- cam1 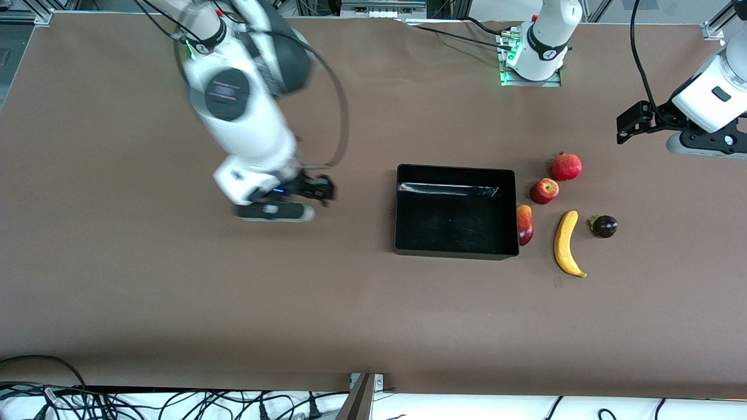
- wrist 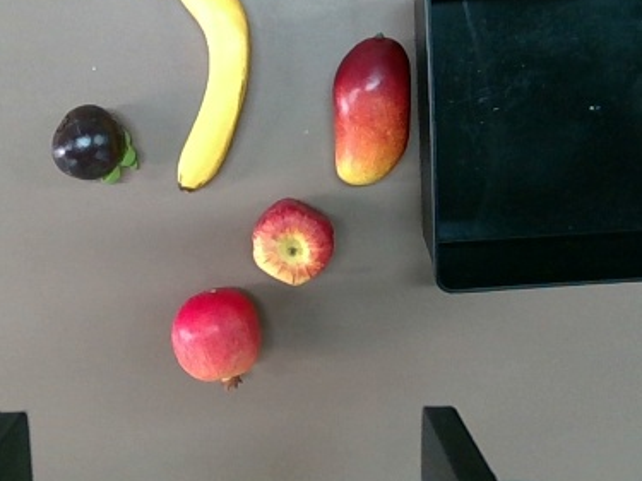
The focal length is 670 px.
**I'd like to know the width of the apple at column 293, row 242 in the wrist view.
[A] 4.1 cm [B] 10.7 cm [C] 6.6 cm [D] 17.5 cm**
C

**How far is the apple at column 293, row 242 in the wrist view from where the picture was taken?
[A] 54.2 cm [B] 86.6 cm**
A

